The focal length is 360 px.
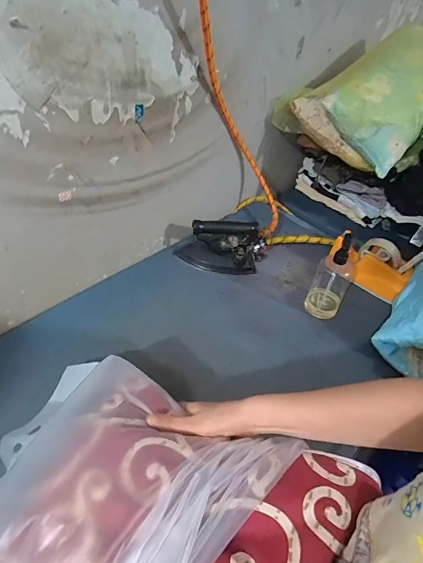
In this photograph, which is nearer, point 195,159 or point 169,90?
point 169,90

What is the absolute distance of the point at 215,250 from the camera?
88.6 cm

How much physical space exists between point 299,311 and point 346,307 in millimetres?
112

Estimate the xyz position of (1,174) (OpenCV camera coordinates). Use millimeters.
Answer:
(-310, -158, 536)

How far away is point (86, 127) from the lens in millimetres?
594

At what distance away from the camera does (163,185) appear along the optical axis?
2.686 feet

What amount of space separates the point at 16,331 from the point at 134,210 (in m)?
0.337

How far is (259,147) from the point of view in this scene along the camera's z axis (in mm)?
1056

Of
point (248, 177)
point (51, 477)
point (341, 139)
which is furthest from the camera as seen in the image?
point (248, 177)

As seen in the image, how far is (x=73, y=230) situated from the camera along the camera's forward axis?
0.693m

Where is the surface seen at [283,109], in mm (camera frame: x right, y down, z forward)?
(189, -450, 948)

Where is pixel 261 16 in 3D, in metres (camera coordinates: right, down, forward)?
(0.104, -0.556, 0.761)

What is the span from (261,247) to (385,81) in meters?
0.464

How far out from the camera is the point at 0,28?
0.445 meters

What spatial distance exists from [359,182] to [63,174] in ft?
2.742

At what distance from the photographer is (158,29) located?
1.954 ft

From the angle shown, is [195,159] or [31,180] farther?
[195,159]

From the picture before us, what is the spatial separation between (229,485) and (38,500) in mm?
209

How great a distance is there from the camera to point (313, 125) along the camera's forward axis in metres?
0.950

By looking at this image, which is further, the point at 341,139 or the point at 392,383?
the point at 341,139

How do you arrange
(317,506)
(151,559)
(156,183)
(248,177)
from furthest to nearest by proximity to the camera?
(248,177) > (156,183) > (317,506) > (151,559)

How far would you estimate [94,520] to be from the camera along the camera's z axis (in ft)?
1.236

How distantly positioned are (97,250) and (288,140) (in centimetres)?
69.8
